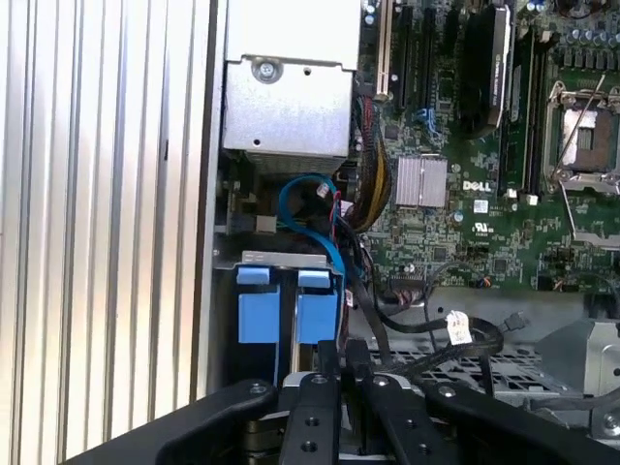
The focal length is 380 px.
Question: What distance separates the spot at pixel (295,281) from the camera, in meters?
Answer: It's roughly 0.21 m from the lens.

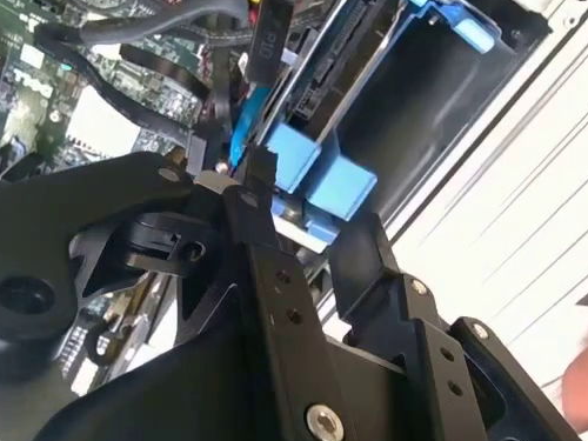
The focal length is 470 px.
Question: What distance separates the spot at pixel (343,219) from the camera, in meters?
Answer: It's roughly 0.22 m from the lens.

